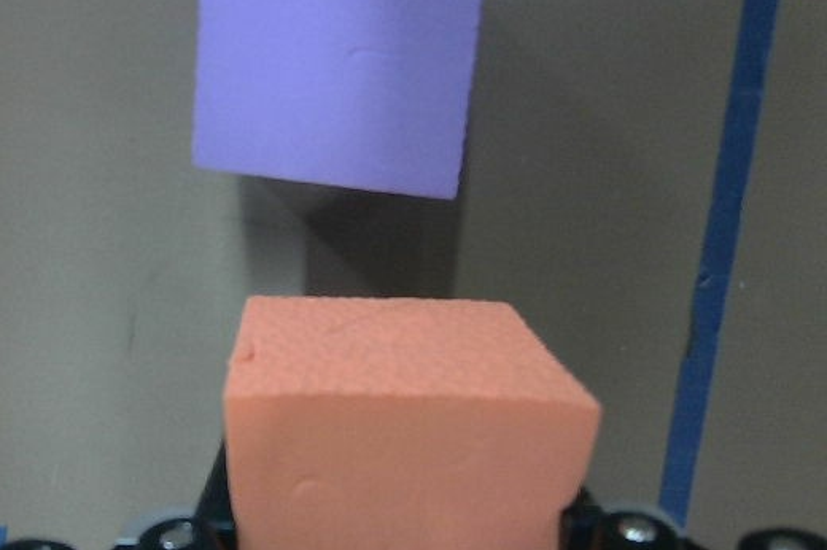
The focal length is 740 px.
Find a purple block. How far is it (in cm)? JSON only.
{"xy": [341, 11], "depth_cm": 16.5}
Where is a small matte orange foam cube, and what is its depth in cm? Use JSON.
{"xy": [411, 436], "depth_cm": 11.4}
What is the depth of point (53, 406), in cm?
25.2
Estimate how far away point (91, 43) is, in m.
0.228
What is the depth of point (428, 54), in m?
0.165
